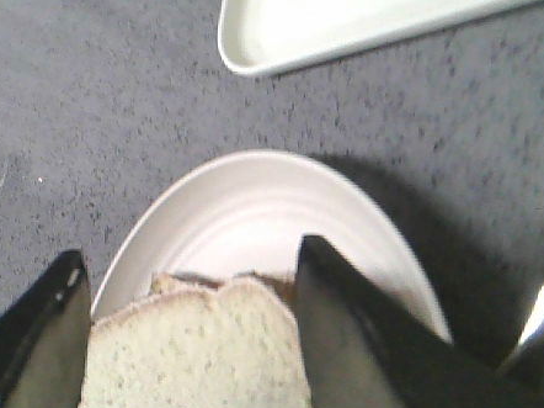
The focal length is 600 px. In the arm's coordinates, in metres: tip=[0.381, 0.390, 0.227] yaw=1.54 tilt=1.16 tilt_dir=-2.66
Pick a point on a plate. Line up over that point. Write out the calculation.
Plate: at (233, 217)
Where the gripper would land: (482, 360)
Error right in the picture ≈ -0.084 m
Error up in the picture ≈ 0.069 m
Picture right, in the arm's axes = (cos(yaw), sin(yaw)) = (cos(1.54), sin(1.54)) = (0.031, 1.000)
Picture up, in the arm's axes = (-sin(yaw), cos(yaw)) = (-1.000, 0.031)
Move = error right * picture right + error up * picture up = -0.084 * (0.031, 1.000) + 0.069 * (-1.000, 0.031) = (-0.072, -0.082) m
Goal = tip + move = (0.381, 0.390) + (-0.072, -0.082) = (0.309, 0.308) m
Length of the move = sqrt((-0.072)^2 + (-0.082)^2) = 0.109 m
Lined up before moving (within 0.02 m)? 0.109 >= 0.02, so no
